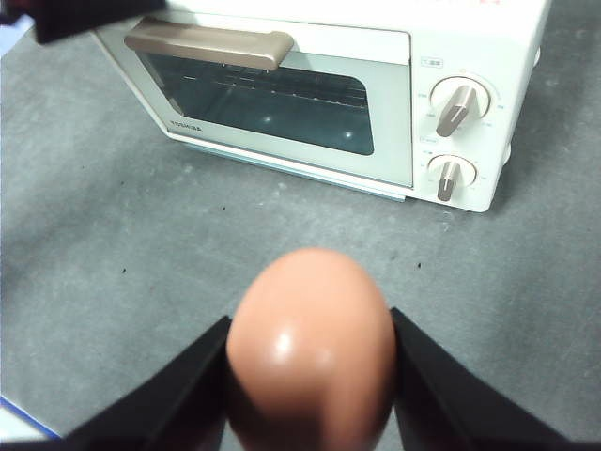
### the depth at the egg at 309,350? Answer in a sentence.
From the look of it, the egg at 309,350 is 8.7 centimetres from the camera.

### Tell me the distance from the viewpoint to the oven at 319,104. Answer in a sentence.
From the look of it, the oven at 319,104 is 47.9 centimetres from the camera.

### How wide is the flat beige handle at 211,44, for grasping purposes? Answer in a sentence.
A grasp on the flat beige handle at 211,44 requires a jaw opening of about 2.5 centimetres.

